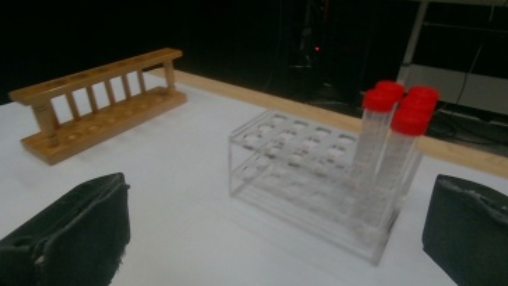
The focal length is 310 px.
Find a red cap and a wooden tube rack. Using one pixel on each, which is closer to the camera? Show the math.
Red cap: at (379, 101), depth ≈ 21.6 cm
Wooden tube rack: at (62, 139), depth ≈ 39.0 cm
Depths: 21.6 < 39.0
Closer: red cap
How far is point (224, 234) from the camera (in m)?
0.28
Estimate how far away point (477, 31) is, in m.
1.48
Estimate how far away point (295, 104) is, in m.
0.57
